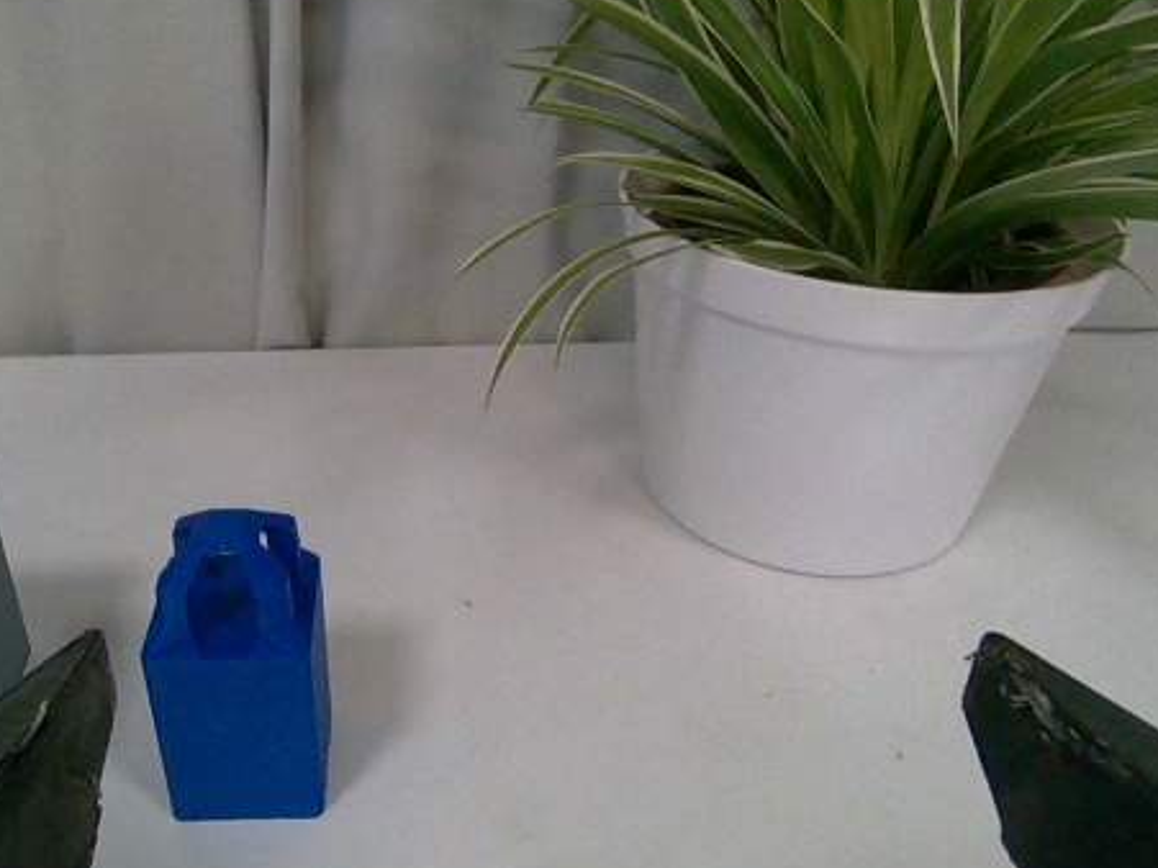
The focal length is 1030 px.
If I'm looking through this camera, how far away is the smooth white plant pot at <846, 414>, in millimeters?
Somewhere near 363 millimeters.
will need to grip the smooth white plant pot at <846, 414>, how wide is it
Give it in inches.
About 5.6 inches across.
